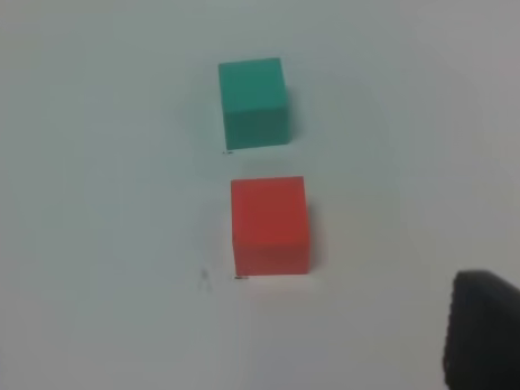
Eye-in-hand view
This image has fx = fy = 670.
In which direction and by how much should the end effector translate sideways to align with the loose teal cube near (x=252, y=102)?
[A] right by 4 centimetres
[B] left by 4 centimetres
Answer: A
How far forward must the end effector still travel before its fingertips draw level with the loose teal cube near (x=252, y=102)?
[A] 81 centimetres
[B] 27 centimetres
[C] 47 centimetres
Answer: B
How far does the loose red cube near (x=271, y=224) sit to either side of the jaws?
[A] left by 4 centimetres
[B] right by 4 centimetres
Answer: B
